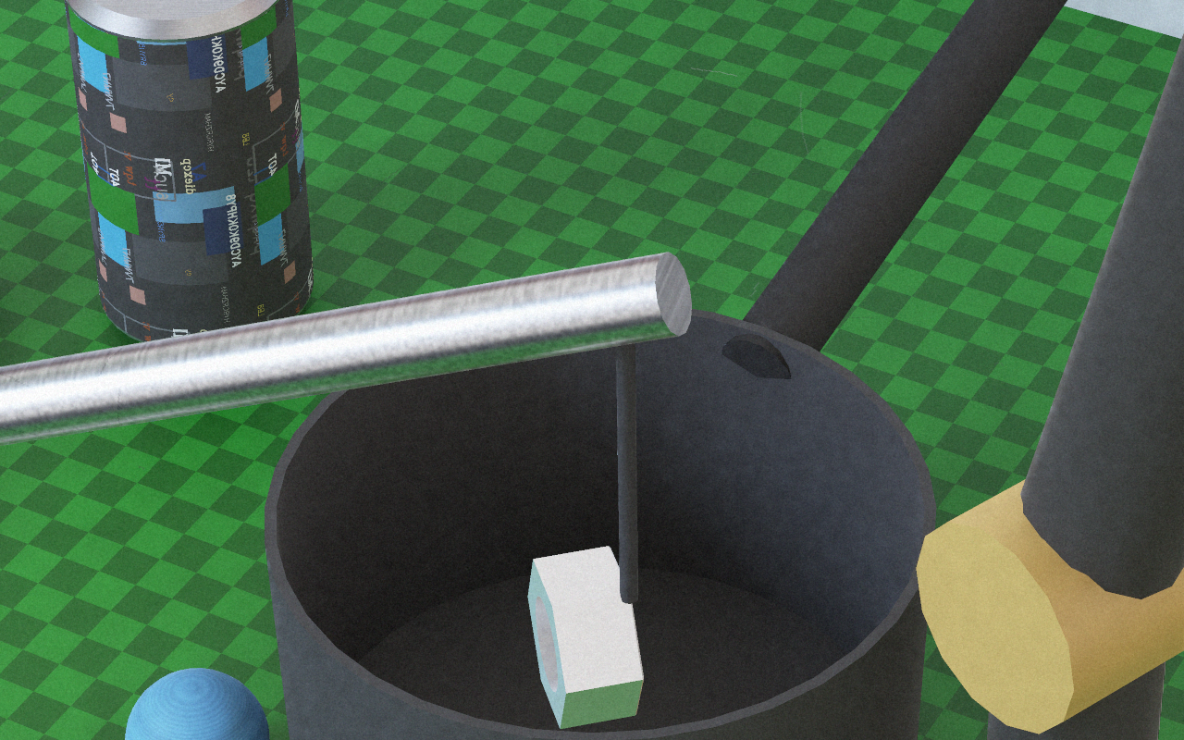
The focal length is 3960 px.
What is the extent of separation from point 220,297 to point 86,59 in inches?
3.41

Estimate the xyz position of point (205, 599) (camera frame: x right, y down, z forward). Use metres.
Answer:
(-0.109, 0.065, 1.119)

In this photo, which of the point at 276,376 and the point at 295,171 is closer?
the point at 276,376

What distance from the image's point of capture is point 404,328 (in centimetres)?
63.9

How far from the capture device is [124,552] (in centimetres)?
113.5

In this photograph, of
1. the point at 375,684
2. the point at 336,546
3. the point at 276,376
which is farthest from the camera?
the point at 336,546

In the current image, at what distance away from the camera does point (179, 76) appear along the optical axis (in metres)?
1.137

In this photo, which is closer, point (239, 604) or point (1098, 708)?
point (1098, 708)

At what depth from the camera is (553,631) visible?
2.193 ft

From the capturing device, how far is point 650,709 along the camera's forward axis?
3.528 ft

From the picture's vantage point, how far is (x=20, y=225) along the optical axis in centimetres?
125.9

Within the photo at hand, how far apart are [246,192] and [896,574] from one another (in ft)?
0.804

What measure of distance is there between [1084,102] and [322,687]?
43.3 centimetres

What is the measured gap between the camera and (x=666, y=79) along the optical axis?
1.317m

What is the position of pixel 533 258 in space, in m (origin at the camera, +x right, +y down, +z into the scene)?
(-0.018, -0.035, 1.241)

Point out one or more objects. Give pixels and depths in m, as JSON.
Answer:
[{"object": "nut", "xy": [585, 637], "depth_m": 0.667}]

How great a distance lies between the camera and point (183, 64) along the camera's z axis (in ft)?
3.722

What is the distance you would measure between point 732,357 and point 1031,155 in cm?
24.7
